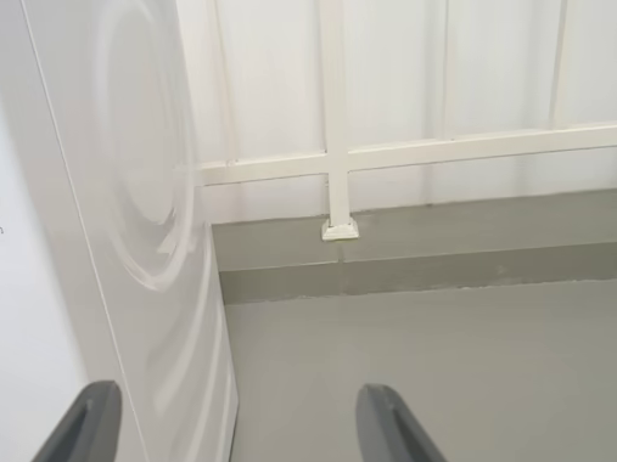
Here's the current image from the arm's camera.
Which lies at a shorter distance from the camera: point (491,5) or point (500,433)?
Point (500,433).

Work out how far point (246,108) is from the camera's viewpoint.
109.0 centimetres from the camera.

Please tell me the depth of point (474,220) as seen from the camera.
That's 115.7 centimetres.

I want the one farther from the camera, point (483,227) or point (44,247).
My answer is point (483,227).

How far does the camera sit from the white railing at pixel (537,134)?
It's 107.0 centimetres away.

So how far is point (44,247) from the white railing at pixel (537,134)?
Around 94.6 centimetres, point to point.

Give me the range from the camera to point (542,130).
About 108.2 centimetres.

